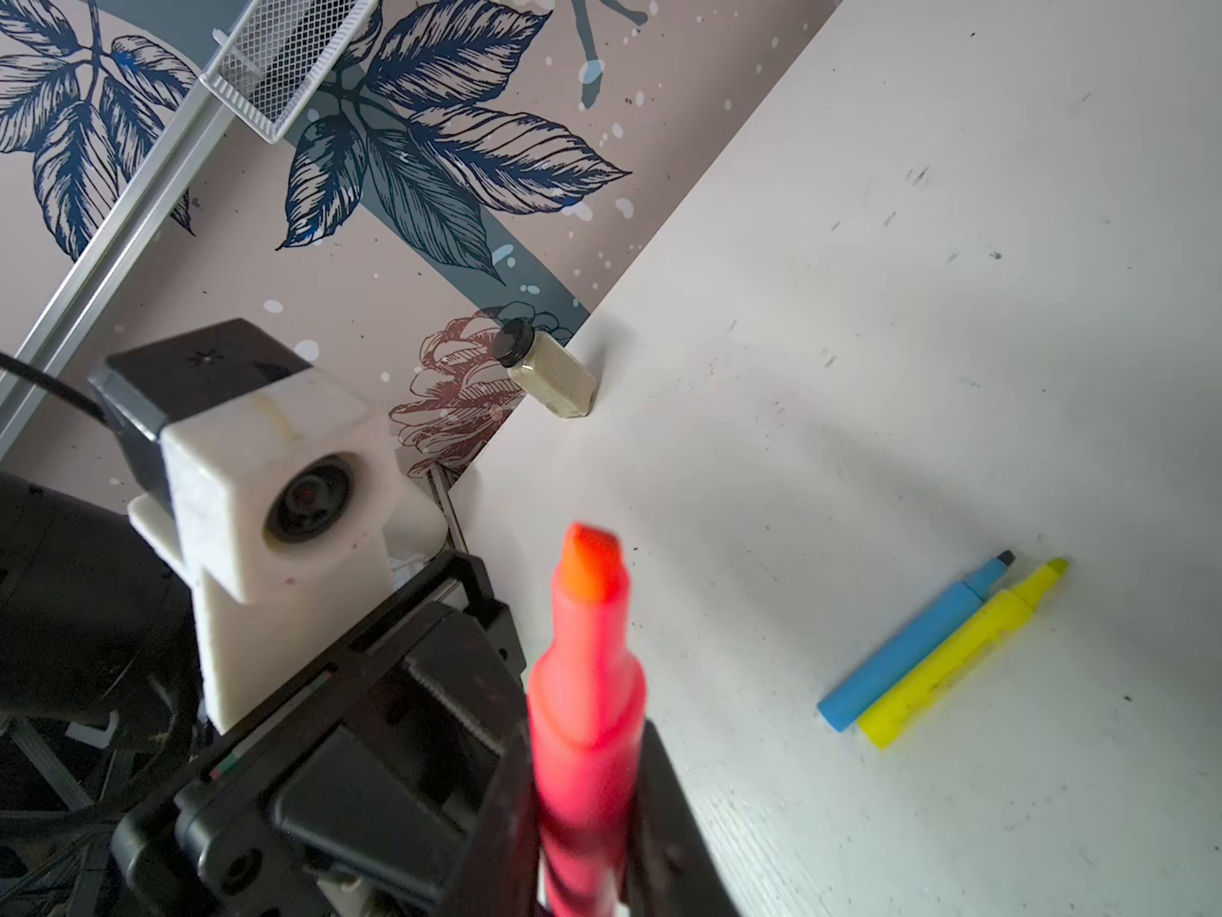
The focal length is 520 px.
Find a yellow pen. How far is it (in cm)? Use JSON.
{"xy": [1007, 613], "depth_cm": 23.9}
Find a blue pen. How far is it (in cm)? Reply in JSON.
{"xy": [904, 651], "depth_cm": 25.7}
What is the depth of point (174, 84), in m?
0.416
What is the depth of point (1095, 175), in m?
0.305
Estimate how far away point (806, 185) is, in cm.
45.6
